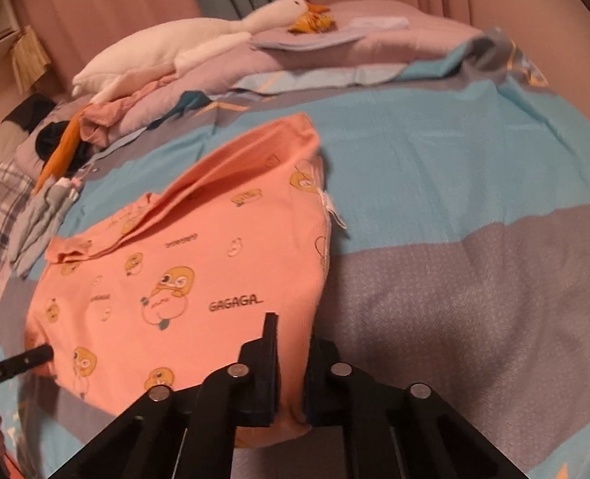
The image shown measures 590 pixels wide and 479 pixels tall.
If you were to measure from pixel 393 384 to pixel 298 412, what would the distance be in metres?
0.060

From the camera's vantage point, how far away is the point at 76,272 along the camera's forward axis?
211 millimetres

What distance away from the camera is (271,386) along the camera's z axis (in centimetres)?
7.0

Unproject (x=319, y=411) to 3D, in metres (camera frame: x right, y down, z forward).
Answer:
(0.008, 0.050, 0.064)

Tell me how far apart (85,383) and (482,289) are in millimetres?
288

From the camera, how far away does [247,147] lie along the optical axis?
19.1 centimetres

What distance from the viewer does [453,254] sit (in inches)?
5.61

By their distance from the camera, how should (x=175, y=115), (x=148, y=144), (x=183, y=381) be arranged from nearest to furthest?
(x=183, y=381)
(x=148, y=144)
(x=175, y=115)

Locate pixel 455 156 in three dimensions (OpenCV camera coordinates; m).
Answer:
(0.145, -0.078, 0.193)

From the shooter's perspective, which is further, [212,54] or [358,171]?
[212,54]

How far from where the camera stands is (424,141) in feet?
0.707

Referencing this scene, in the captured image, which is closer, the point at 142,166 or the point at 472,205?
the point at 472,205

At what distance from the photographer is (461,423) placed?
47 millimetres

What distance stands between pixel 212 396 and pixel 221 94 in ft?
1.600

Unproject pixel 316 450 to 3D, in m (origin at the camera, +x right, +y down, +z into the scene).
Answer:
(0.012, 0.105, 0.097)

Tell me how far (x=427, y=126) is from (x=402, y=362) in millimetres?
230

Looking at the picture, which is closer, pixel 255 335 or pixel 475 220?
pixel 255 335

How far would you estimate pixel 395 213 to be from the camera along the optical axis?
0.570ft

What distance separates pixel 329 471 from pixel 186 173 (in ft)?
0.735

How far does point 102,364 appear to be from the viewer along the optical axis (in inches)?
5.40

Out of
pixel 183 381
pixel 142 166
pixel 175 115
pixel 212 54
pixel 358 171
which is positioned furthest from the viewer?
pixel 212 54

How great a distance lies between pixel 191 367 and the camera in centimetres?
12.4

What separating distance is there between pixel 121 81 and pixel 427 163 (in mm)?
761
